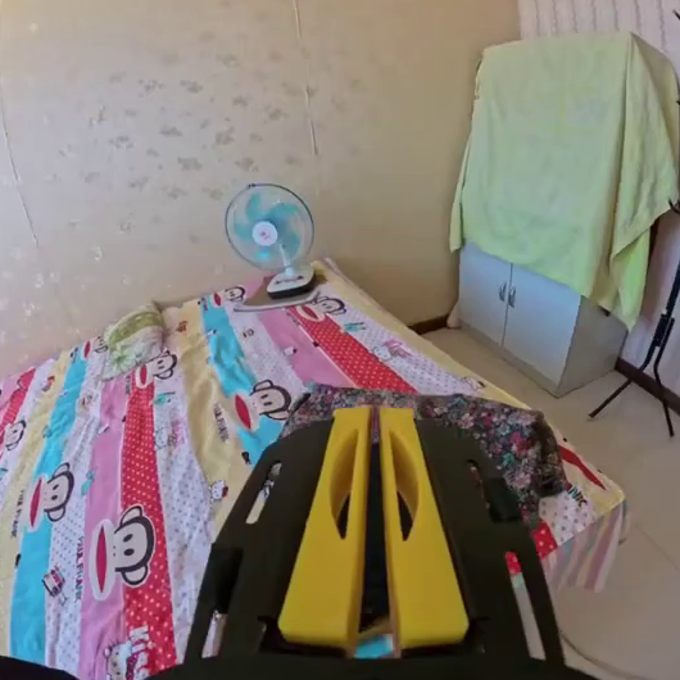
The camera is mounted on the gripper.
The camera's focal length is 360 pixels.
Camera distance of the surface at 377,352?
Roughly 93.8 centimeters
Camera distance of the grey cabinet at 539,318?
Roughly 149.5 centimeters
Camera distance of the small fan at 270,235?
Roughly 126.8 centimeters
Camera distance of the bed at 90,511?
Roughly 61.4 centimeters
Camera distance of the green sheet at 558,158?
Roughly 120.3 centimeters
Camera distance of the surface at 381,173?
Roughly 161.4 centimeters
